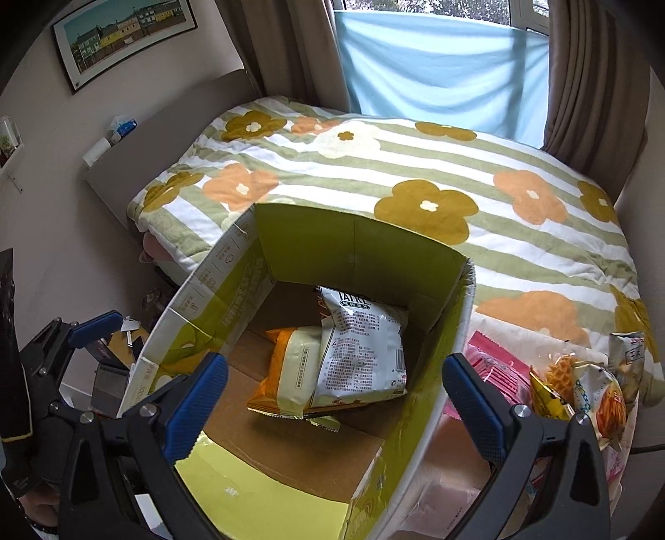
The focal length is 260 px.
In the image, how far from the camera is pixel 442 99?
0.980m

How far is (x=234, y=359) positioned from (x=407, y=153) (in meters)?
0.857

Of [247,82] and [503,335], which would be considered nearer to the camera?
[503,335]

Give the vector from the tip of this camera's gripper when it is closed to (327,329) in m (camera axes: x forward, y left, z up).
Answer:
(0.118, 0.006, -0.008)

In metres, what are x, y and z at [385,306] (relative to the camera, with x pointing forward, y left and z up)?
(0.266, -0.055, -0.024)

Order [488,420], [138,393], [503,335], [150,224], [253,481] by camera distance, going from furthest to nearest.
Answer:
1. [150,224]
2. [503,335]
3. [253,481]
4. [138,393]
5. [488,420]

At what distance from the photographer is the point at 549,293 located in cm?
41.6

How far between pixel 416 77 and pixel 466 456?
148.9 centimetres

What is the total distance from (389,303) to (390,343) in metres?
0.085

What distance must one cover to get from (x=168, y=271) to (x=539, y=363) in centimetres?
118.1

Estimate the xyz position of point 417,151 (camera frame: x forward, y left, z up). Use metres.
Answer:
(0.807, -0.313, 0.486)

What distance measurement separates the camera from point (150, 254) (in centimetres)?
76.5

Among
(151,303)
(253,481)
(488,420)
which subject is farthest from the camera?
(151,303)

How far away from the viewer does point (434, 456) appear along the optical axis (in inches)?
8.53

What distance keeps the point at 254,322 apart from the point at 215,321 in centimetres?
6.5

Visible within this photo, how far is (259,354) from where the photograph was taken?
31.3 cm

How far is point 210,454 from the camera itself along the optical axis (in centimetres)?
22.9

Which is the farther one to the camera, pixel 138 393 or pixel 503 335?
pixel 503 335

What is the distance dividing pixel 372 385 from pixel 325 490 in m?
0.144

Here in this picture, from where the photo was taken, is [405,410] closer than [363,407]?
Yes

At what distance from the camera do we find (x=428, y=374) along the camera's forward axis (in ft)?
0.701

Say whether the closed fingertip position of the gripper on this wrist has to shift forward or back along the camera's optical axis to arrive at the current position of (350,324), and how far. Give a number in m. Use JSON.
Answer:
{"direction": "forward", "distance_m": 0.099}

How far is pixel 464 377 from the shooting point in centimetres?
9.0

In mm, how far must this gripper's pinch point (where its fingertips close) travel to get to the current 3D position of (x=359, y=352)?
103

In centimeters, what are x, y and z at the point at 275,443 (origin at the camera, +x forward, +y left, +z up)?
(24.9, 6.7, -18.6)

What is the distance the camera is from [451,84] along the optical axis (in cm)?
88.6

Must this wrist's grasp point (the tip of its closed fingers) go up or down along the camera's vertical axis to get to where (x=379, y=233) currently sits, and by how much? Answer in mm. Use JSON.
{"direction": "up", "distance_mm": 87}
